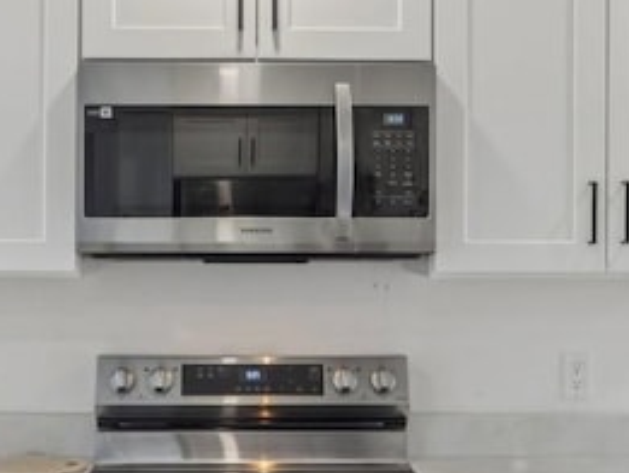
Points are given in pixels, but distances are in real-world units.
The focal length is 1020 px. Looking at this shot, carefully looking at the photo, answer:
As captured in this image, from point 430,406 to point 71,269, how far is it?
97 cm

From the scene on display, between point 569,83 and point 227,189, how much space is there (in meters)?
0.80

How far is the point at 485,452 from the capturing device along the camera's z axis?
2.59 meters

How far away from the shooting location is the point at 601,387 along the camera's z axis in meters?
2.63

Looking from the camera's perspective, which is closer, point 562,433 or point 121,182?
point 121,182

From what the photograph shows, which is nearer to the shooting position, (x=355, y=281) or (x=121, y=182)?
(x=121, y=182)

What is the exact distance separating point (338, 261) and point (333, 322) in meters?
0.15

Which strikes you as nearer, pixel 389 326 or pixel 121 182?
pixel 121 182

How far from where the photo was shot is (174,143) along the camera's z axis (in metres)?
2.20

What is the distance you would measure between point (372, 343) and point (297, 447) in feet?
1.06

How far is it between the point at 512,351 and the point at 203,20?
44.4 inches

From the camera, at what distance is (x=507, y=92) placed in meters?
2.30

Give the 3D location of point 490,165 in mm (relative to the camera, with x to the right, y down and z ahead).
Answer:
(388, -157, 2298)

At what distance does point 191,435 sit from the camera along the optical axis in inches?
96.5

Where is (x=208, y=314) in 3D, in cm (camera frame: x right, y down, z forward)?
(-27, 20, 256)

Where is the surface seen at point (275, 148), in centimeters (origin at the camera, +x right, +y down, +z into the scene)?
(-9, -19, 222)

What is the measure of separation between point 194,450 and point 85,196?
69cm

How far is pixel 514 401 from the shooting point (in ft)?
8.58

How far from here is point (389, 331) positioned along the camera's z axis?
259 centimetres

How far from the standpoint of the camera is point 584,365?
262 cm

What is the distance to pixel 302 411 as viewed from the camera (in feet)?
8.16
